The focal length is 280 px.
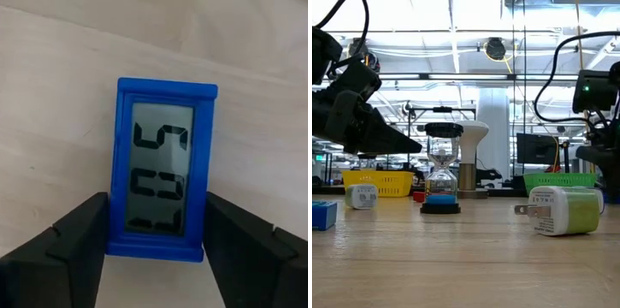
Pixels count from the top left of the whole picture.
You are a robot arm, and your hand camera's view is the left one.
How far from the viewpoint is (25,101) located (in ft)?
0.366

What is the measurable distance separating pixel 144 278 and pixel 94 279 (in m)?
0.038

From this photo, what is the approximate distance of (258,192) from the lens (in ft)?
0.386

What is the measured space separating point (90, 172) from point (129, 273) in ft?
0.146

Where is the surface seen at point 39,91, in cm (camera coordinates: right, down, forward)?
(-4.8, -2.6, 11.2)

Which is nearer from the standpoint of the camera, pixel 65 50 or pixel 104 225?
pixel 104 225

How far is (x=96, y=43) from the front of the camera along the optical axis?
0.114 meters

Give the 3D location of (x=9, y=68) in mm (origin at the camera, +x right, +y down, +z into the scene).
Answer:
(-61, -36, 111)

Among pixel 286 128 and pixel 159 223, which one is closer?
pixel 159 223

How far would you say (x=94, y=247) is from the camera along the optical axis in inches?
3.09

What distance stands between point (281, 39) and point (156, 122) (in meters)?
0.067

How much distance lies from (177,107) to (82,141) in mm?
42

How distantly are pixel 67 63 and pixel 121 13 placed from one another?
0.102ft

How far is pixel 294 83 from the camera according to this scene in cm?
12.0

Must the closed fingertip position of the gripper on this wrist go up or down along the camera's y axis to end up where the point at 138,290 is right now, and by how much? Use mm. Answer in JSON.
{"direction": "down", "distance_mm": 37}

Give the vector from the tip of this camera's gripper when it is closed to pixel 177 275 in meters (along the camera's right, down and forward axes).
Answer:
(0.010, 0.030, 0.005)

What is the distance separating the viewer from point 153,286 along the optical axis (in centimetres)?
11.4

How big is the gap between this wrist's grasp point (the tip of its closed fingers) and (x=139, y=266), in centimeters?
2.8

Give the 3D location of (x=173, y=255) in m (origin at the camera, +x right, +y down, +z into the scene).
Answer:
(0.006, 0.035, 0.096)

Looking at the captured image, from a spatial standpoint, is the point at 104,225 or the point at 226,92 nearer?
the point at 104,225

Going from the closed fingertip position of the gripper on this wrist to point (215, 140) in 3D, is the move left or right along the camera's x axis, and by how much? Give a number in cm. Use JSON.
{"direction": "right", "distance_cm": 2.6}

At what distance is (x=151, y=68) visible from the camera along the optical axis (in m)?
0.116

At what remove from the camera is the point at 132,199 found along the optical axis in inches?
3.85

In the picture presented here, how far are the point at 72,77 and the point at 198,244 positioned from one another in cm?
8.2

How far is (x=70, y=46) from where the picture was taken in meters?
0.113
